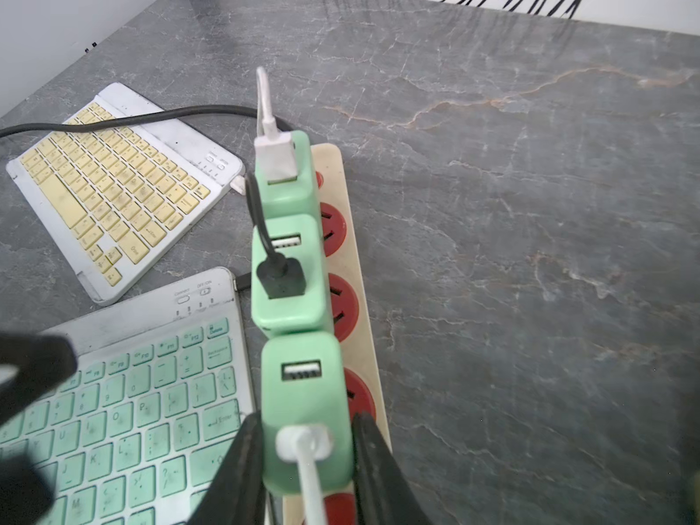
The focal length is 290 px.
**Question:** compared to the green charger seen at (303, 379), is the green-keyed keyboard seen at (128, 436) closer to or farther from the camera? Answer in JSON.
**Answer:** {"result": "farther"}

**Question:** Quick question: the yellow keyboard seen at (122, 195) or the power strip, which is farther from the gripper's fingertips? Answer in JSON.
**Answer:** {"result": "yellow keyboard"}

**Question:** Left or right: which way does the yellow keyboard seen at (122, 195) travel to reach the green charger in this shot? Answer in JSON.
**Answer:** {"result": "right"}

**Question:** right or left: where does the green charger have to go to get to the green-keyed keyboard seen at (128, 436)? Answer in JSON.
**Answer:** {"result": "left"}

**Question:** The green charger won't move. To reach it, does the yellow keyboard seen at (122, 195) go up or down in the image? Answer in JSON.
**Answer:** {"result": "down"}

